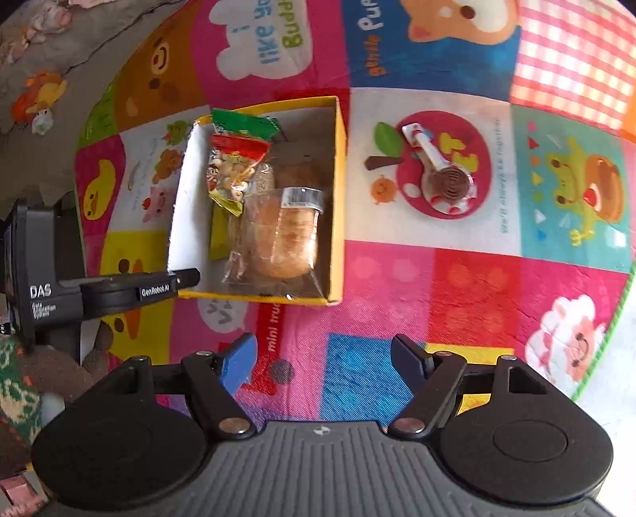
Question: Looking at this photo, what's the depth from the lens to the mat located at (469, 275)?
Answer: About 26.9 centimetres

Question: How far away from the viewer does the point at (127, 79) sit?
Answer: About 32.0 centimetres

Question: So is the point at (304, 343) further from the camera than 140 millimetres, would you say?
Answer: Yes

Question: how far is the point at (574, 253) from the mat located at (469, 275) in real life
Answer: About 13.8 centimetres

